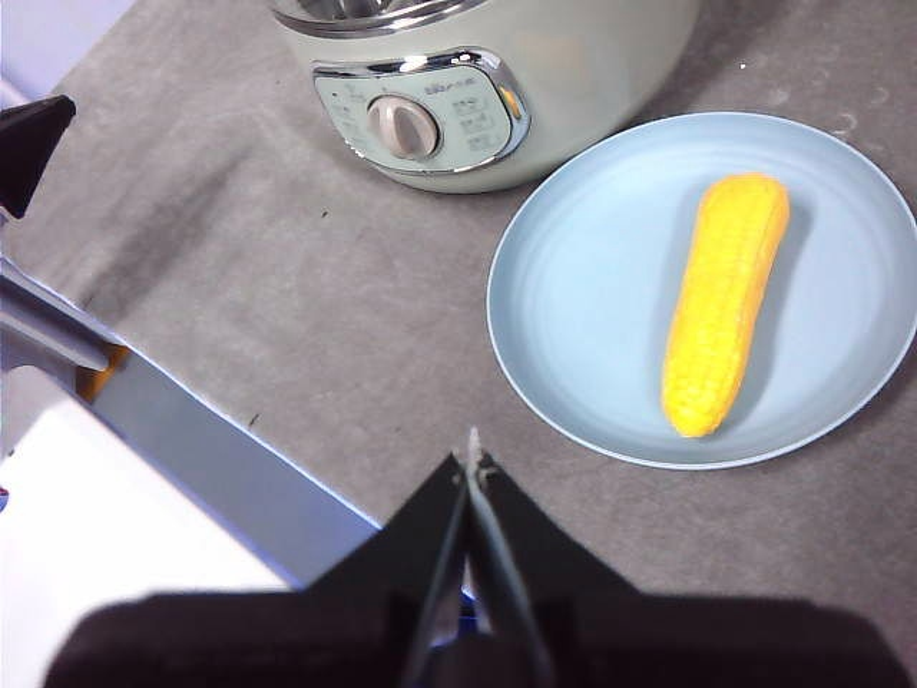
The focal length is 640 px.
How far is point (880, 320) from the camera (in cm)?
28.9
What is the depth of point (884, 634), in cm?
24.2
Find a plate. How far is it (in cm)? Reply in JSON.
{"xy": [573, 273], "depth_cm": 36.2}
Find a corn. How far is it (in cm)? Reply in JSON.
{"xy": [727, 301], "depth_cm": 28.5}
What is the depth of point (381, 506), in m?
0.339
